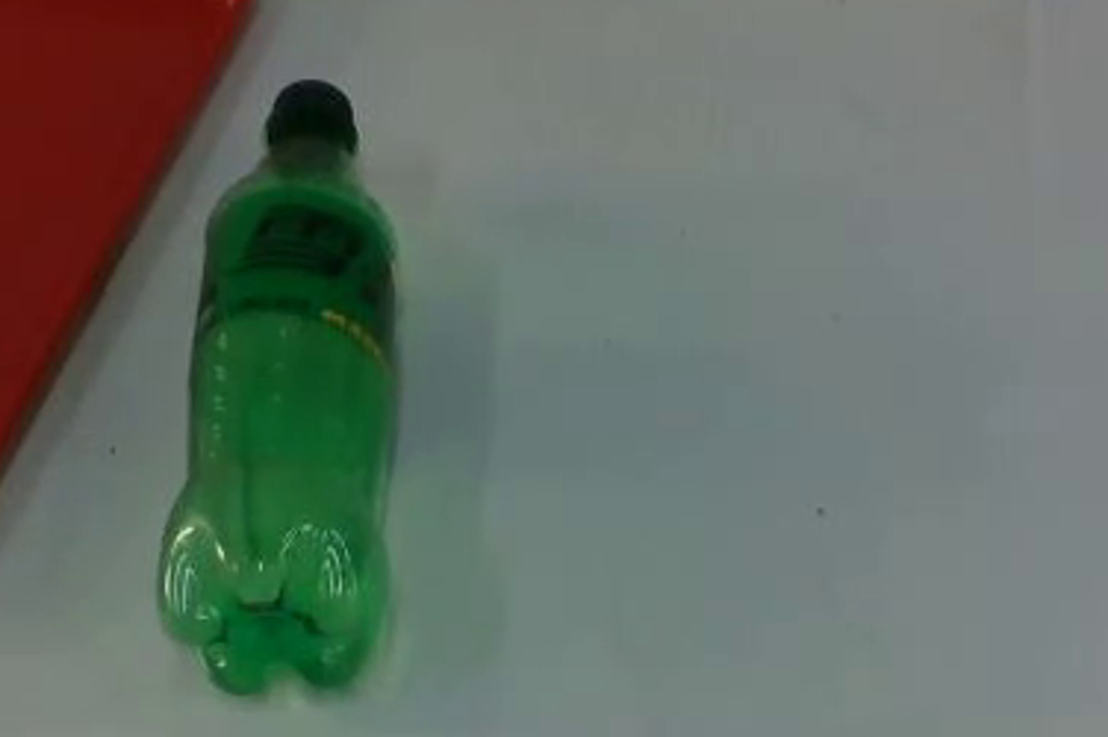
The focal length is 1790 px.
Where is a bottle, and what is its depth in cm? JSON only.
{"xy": [275, 573], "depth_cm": 46.0}
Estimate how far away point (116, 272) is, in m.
0.622
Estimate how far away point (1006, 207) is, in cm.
61.3
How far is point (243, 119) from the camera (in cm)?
67.7
